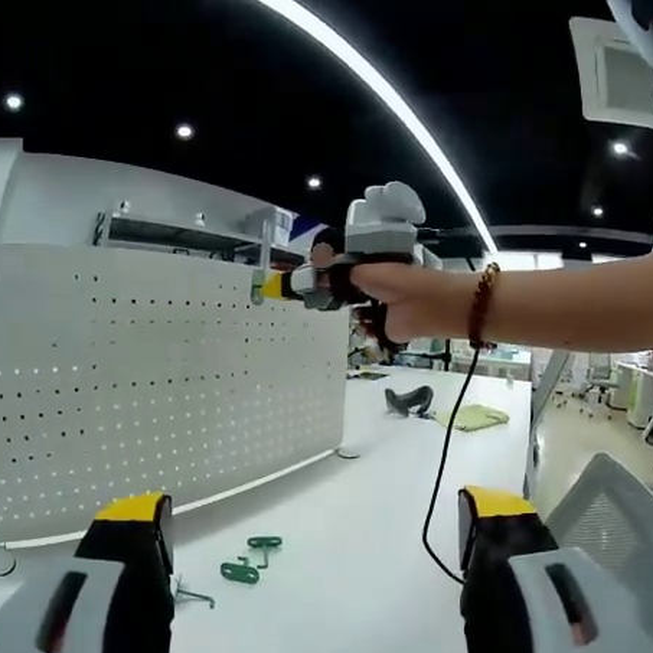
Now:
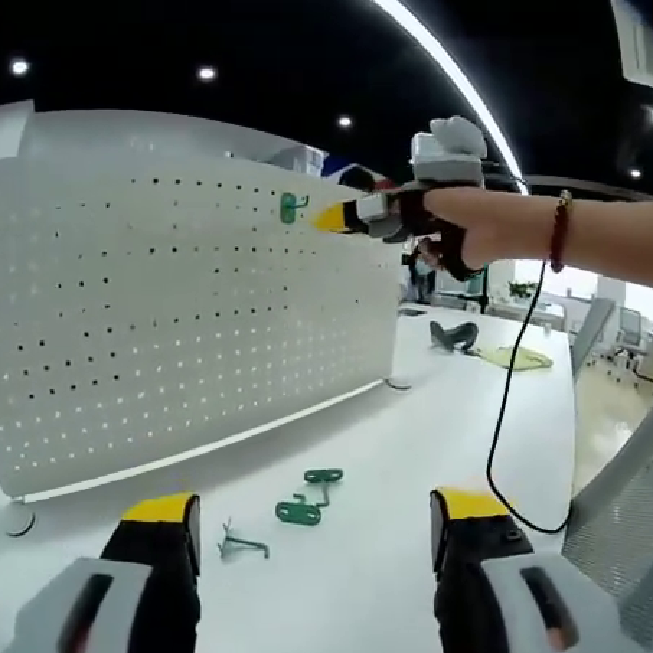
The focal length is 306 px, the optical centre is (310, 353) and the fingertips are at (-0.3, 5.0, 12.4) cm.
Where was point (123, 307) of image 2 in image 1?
[93, 369]
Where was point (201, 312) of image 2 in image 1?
[158, 377]
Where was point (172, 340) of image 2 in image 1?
[130, 402]
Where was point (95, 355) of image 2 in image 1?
[64, 409]
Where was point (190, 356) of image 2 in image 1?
[147, 417]
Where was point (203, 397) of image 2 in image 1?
[159, 453]
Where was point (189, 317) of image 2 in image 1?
[148, 382]
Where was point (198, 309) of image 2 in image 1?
[158, 374]
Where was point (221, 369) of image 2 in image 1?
[174, 429]
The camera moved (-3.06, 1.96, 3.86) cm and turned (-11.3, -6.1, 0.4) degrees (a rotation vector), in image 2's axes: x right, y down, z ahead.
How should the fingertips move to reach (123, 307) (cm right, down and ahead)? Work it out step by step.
Match in image 1: (93, 369)
Lens distortion: too large to triangulate
Depth ≈ 26.9 cm
Right of the camera ≈ -19.2 cm
Down from the camera ≈ -4.7 cm
From the fingertips = (right, down, depth) - fingertips = (-19.2, -4.7, 26.9) - (-0.3, 5.0, 12.4) = (-18.9, -9.7, 14.5) cm
Between the fingers? no
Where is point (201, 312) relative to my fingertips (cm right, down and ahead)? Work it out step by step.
Match in image 1: (158, 377)
Lens distortion: too large to triangulate
Depth ≈ 33.2 cm
Right of the camera ≈ -12.5 cm
Down from the camera ≈ -4.7 cm
From the fingertips = (right, down, depth) - fingertips = (-12.5, -4.7, 33.2) - (-0.3, 5.0, 12.4) = (-12.2, -9.7, 20.8) cm
Between the fingers? no
